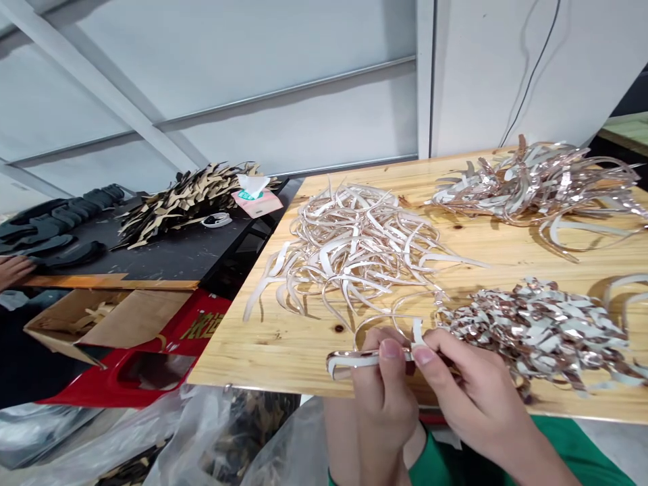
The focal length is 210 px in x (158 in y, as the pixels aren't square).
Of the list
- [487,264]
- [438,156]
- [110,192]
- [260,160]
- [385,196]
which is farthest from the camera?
[110,192]

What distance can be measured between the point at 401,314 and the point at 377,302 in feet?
0.143

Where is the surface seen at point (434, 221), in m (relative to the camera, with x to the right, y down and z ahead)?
(0.236, -0.062, 0.426)

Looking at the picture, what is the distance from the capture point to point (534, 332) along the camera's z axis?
0.535 feet

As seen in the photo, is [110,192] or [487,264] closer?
[487,264]

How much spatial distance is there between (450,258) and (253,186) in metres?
0.534

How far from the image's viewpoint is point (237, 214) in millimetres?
678

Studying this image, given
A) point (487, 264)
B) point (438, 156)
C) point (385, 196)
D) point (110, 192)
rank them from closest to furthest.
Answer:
point (487, 264) → point (385, 196) → point (438, 156) → point (110, 192)

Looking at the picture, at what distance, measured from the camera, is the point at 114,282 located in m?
0.576

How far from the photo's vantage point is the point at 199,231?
664 millimetres

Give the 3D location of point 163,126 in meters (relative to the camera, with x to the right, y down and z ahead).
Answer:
(-0.534, -0.528, 0.811)

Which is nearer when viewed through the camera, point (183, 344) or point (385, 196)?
point (385, 196)

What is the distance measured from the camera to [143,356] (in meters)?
1.151

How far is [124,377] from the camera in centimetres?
118.3

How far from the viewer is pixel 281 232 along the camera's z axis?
0.555 meters

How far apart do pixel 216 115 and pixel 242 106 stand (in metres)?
0.100

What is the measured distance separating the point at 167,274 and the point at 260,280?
9.43 inches

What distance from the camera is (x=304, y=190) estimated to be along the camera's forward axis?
707 millimetres

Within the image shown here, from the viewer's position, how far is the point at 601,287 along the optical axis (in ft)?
0.759

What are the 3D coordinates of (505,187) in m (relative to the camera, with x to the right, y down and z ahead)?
(0.380, -0.155, 0.397)

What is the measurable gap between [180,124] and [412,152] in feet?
2.608

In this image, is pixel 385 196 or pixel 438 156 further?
pixel 438 156

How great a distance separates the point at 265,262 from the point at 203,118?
729 millimetres
